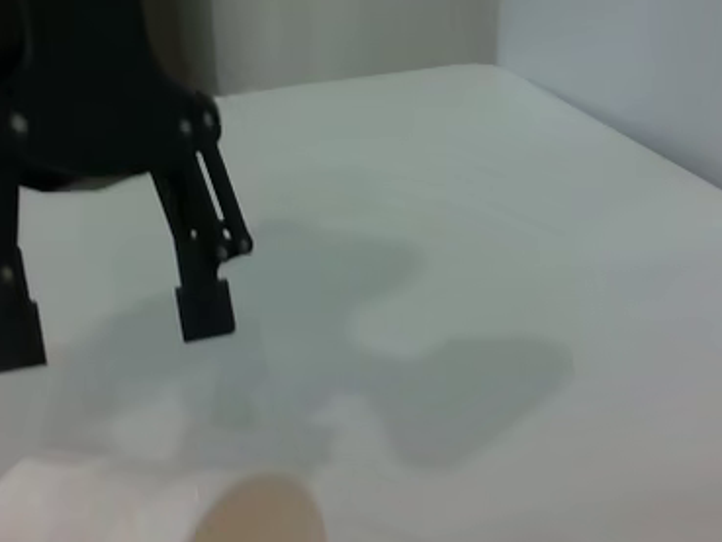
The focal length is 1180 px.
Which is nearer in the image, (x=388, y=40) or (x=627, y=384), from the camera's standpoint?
(x=627, y=384)

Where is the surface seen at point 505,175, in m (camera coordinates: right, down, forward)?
(0.084, -0.055, 0.684)

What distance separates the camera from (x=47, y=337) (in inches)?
20.50

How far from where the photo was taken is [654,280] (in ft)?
1.871

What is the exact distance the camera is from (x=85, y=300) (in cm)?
55.0

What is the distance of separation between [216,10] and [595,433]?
1.429m

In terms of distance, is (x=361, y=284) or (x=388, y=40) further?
(x=388, y=40)

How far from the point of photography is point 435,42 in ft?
3.727

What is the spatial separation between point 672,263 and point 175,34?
1.570 metres

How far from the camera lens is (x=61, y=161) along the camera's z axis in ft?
1.095

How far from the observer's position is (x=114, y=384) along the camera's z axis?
487 millimetres

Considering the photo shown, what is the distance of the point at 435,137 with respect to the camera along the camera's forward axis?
74.0 centimetres

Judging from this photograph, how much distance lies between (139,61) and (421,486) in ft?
0.600

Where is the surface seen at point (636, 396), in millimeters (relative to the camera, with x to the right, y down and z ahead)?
(111, 50, 483)

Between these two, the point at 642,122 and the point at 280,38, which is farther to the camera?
the point at 280,38

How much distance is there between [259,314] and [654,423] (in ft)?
0.592

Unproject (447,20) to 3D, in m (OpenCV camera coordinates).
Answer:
(0.081, -0.235, 1.106)

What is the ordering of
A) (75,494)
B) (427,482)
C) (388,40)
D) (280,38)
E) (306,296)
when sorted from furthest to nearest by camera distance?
(280,38) → (388,40) → (306,296) → (427,482) → (75,494)

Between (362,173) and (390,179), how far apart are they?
0.68 inches

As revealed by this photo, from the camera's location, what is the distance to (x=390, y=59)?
1238mm

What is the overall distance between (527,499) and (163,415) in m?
0.145

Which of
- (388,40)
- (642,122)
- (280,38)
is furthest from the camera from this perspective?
(280,38)

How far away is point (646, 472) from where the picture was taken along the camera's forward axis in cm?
43.8
